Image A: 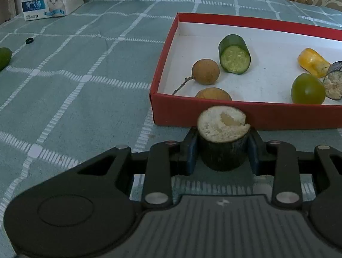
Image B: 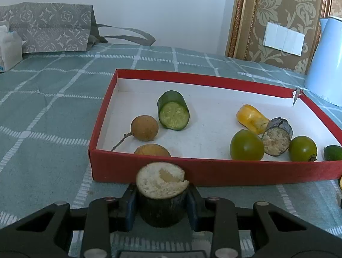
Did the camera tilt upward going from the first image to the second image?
yes
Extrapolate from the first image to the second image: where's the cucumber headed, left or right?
left
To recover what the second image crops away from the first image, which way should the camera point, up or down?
down
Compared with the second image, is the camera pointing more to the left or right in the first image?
left
